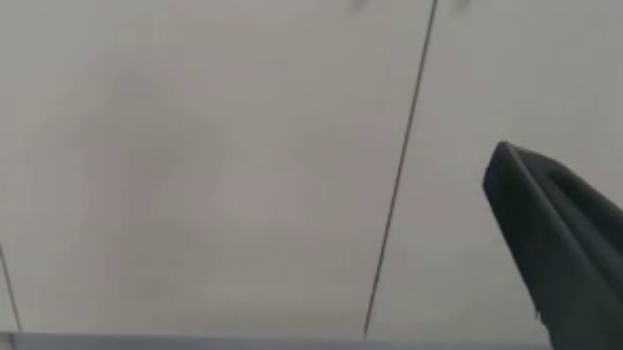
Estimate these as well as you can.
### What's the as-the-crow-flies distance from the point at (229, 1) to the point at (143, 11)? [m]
Roughly 0.070 m.

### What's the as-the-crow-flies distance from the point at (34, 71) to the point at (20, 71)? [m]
Roughly 0.013 m.

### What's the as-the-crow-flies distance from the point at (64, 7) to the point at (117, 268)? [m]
Roughly 0.284 m.

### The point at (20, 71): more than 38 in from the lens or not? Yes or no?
No.

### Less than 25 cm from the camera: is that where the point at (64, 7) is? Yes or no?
No.

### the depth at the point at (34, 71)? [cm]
Roughly 55.8 cm.

